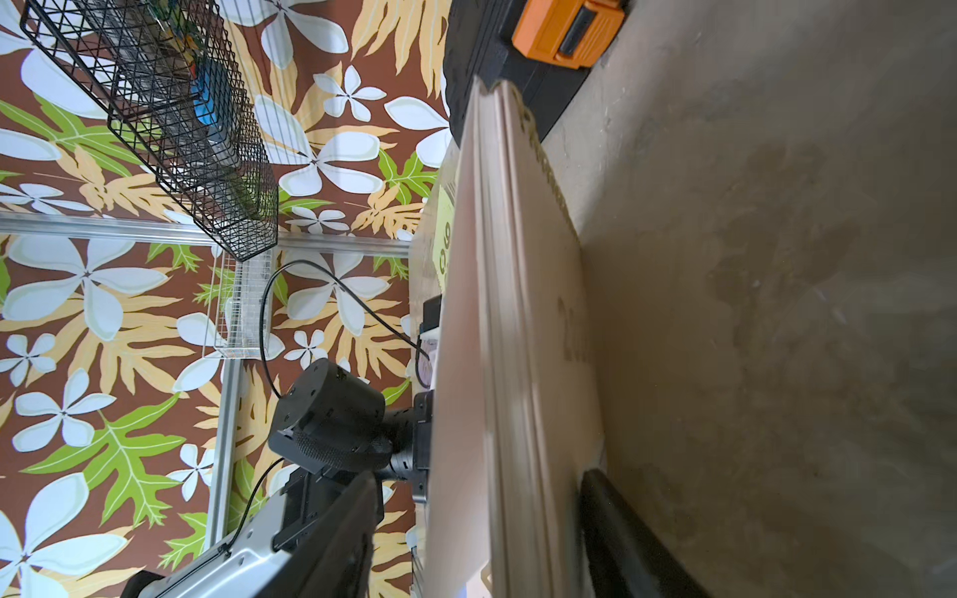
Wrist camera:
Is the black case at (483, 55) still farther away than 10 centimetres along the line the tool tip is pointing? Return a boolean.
True
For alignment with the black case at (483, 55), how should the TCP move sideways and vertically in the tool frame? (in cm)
Right: 0.3 centimetres / up: 12.2 centimetres
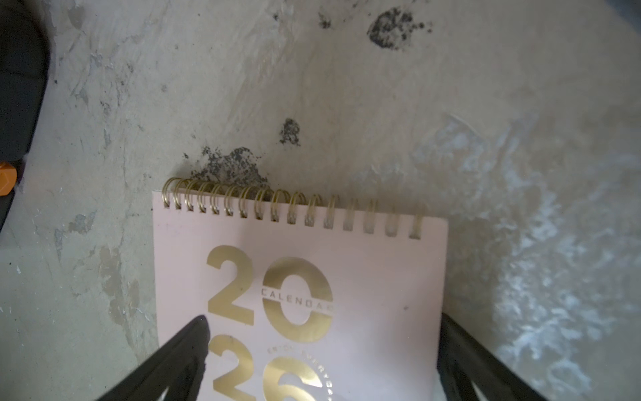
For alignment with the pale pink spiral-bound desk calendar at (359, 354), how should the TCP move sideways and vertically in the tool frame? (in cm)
Right: 1.6 centimetres / down: 0.7 centimetres
